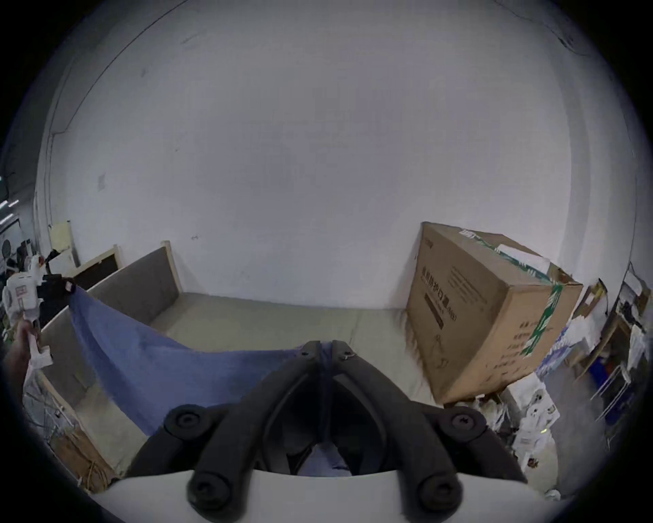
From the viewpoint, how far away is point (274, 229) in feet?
2.995

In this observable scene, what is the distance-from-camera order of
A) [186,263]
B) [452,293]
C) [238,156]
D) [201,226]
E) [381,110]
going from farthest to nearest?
[186,263] → [201,226] → [238,156] → [381,110] → [452,293]

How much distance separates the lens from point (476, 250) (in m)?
0.509

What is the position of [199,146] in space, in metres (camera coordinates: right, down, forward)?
(-0.674, -0.610, 0.763)

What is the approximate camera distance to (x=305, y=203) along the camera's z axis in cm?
84.9

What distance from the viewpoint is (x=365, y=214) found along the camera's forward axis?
0.841m

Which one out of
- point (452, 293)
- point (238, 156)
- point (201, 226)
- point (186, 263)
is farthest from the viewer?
point (186, 263)

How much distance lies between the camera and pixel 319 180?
2.624 feet

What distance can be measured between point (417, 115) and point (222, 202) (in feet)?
3.370

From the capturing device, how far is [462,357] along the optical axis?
0.433m

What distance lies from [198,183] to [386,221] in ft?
3.277

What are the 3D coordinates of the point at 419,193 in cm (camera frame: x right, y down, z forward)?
(41.8, -30.6, 77.2)

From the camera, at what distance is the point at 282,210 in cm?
87.1

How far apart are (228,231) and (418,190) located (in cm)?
96.6

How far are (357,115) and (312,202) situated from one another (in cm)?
44.4

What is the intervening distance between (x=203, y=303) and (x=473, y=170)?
165.3 centimetres

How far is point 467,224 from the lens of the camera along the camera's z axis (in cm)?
79.2

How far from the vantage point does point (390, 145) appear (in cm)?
70.3

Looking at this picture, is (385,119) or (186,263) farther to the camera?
(186,263)

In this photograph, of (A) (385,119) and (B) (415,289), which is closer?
(A) (385,119)

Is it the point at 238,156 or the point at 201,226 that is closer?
the point at 238,156

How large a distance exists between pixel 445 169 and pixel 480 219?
0.323 metres

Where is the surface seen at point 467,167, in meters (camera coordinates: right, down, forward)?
(0.663, -0.444, 0.679)
